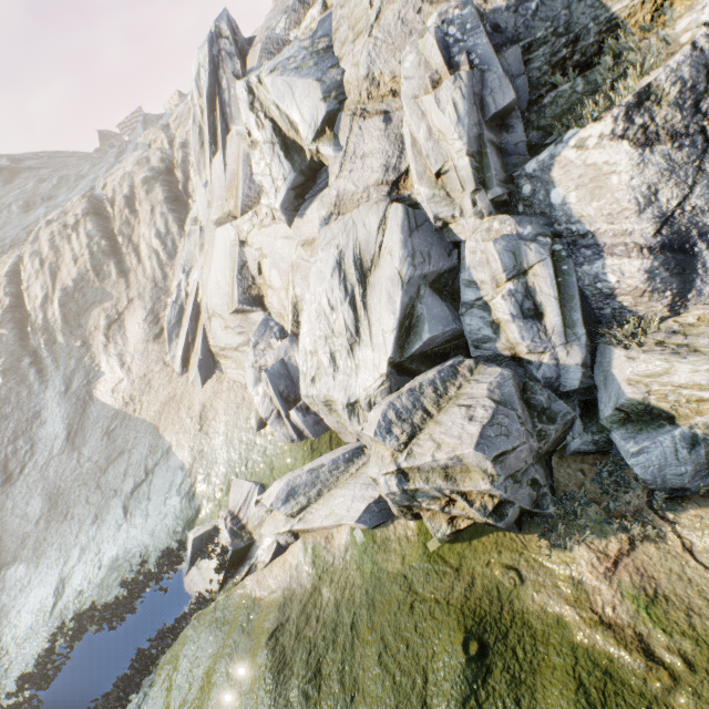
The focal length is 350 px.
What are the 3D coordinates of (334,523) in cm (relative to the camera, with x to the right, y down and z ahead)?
(-52, 427, 897)

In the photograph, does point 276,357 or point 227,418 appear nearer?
point 276,357

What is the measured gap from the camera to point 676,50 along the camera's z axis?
5.67 m

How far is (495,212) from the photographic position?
299 inches

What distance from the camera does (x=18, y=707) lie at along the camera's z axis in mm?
11836

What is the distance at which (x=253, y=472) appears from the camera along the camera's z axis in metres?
13.0

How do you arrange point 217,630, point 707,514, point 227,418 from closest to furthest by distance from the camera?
point 707,514 < point 217,630 < point 227,418

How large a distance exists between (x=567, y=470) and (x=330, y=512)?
576cm

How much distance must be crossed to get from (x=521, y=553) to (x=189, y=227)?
2446cm

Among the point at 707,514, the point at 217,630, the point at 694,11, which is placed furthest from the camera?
the point at 217,630

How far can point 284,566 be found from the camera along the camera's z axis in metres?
9.34

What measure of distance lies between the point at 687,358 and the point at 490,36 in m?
7.35

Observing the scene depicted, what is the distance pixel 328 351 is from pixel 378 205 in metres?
4.31

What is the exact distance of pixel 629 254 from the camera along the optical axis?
6.34 m

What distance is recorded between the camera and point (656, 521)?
18.3ft

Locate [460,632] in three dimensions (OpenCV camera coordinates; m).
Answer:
(1.73, 4.54, 5.80)

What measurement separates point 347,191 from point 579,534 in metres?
10.0

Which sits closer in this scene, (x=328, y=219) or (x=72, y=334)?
(x=328, y=219)

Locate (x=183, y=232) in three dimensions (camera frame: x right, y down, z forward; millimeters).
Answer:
(-12183, -8714, 25234)

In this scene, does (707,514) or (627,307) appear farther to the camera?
(627,307)

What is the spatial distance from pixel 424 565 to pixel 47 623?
54.4ft

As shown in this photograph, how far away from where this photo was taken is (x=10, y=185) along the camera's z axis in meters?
60.9

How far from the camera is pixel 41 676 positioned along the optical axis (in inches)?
480
